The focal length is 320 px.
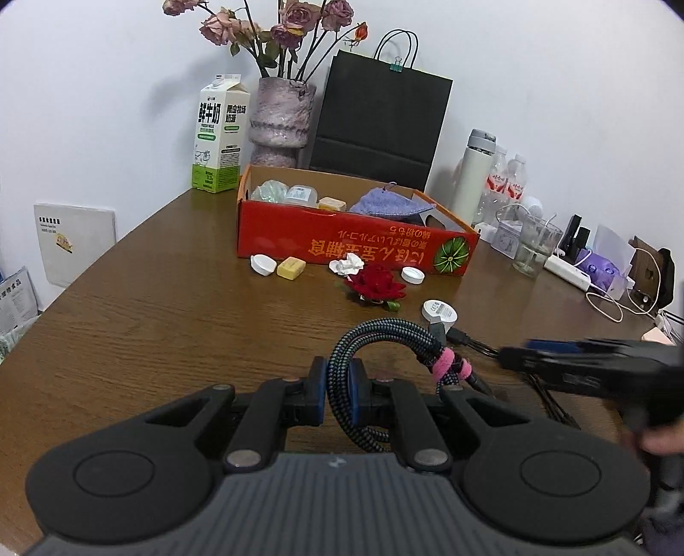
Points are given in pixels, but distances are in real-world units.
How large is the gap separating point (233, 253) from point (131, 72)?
2.323 feet

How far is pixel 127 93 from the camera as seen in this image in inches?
23.65

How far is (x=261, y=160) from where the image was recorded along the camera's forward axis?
2.058ft

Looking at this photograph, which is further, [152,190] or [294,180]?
[152,190]

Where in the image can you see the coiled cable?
(385,342)

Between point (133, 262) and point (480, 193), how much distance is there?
2.149 feet

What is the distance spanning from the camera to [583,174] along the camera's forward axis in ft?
2.389

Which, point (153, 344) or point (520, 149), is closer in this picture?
point (153, 344)

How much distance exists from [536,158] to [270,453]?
952 millimetres

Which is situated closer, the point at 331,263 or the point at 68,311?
the point at 68,311

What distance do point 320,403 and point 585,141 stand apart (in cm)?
106.1

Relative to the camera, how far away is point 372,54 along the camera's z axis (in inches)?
23.24

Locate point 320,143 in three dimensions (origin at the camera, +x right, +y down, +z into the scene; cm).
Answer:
(-3.7, -29.3, 60.9)

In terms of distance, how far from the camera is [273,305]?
11.82 inches

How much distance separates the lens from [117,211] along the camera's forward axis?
77.1cm

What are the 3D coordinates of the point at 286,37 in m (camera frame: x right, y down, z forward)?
(-0.092, -0.435, 0.430)

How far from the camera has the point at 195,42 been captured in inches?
21.96

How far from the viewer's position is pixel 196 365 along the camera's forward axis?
0.708 feet
